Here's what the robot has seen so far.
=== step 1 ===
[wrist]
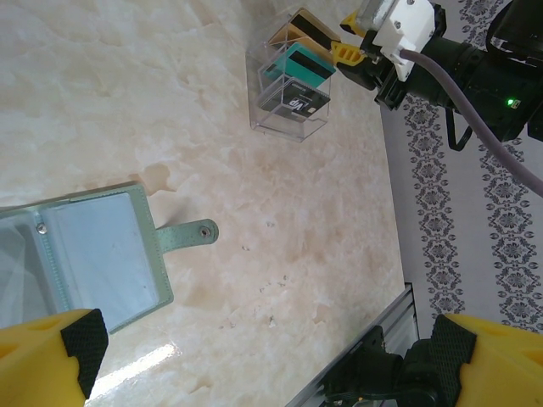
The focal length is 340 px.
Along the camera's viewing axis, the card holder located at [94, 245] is 0.24 m out.
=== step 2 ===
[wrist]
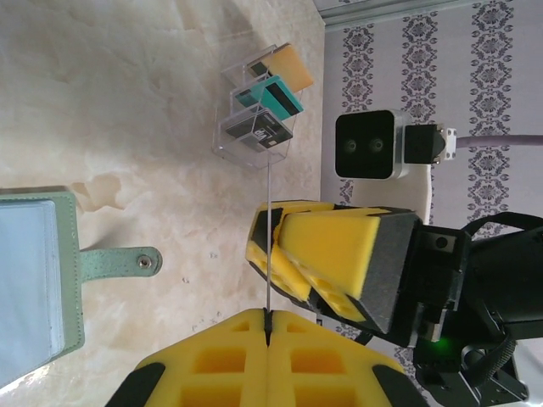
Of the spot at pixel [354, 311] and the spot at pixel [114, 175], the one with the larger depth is the spot at pixel [114, 175].
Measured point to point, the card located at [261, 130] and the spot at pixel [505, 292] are 0.28 m apart.
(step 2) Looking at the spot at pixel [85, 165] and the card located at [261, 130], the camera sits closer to the spot at pixel [85, 165].
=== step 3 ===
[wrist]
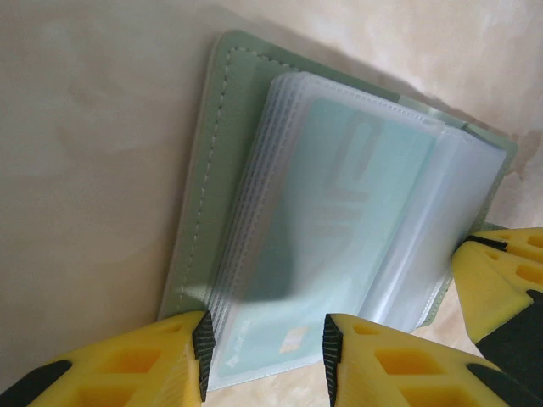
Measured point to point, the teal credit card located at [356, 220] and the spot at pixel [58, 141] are 0.08 m apart.
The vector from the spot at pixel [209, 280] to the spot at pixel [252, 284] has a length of 0.01 m.
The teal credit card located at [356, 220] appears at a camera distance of 0.10 m.
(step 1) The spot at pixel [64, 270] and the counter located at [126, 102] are 0.14 m apart.
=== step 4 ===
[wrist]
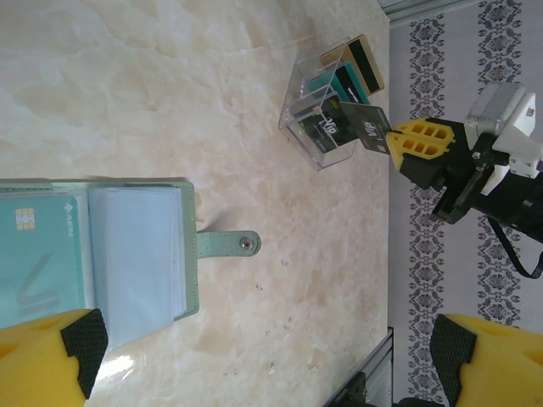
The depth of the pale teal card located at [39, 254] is 0.17 m.
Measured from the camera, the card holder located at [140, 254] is 0.22 m away.
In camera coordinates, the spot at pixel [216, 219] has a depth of 0.29 m.
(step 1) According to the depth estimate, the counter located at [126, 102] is 0.28 m from the camera.
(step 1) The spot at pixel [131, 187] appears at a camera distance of 0.27 m.
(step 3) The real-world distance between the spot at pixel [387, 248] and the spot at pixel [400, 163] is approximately 0.03 m.
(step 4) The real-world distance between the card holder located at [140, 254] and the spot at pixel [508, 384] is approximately 0.20 m.
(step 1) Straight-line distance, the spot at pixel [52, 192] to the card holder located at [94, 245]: 0.05 m.
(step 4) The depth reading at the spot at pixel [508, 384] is 0.07 m.
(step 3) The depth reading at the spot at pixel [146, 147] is 0.07 m.
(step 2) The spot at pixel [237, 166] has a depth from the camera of 0.42 m.
